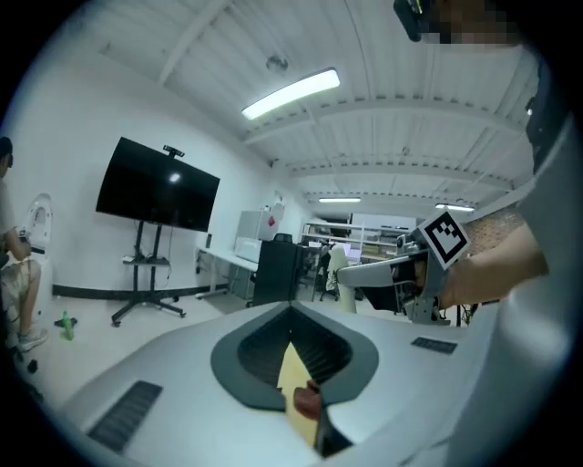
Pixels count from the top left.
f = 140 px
Query: Find the depth of the spot at pixel (214, 266). Use a full sentence.
Result: In this image, the depth of the spot at pixel (214, 266) is roughly 9.8 ft.
Query: camera-to-spot at pixel (243, 158) minus camera-to-spot at pixel (207, 252)? Use a full sentence.
Result: The depth of the spot at pixel (243, 158) minus the depth of the spot at pixel (207, 252) comes out to 4.3 ft.
Query: Tell which is farther away: the spot at pixel (271, 159) or the spot at pixel (412, 171). Use a full sentence.
Result: From the camera's viewpoint, the farther of the spot at pixel (271, 159) and the spot at pixel (412, 171) is the spot at pixel (271, 159).
Query: between the spot at pixel (187, 315) and the spot at pixel (214, 260) which is further from camera
Use a full sentence.
Result: Comparing how far the spot at pixel (187, 315) and the spot at pixel (214, 260) are from the camera, the farther is the spot at pixel (214, 260).
Query: Roughly how far is the spot at pixel (412, 171) from the spot at pixel (187, 315) in the actual scene? Reply in plain English.
Result: Straight-line distance, the spot at pixel (412, 171) to the spot at pixel (187, 315): 22.2 ft.
Query: What's the length of the vector from the spot at pixel (214, 266) to the spot at pixel (271, 159)? Use a full sentence.
Result: The estimated distance from the spot at pixel (271, 159) to the spot at pixel (214, 266) is 13.9 ft.
Query: Work out how far the spot at pixel (207, 252) is from the spot at pixel (214, 260). Use a full sentence.
Result: The real-world distance between the spot at pixel (207, 252) and the spot at pixel (214, 260) is approximately 1.9 ft.
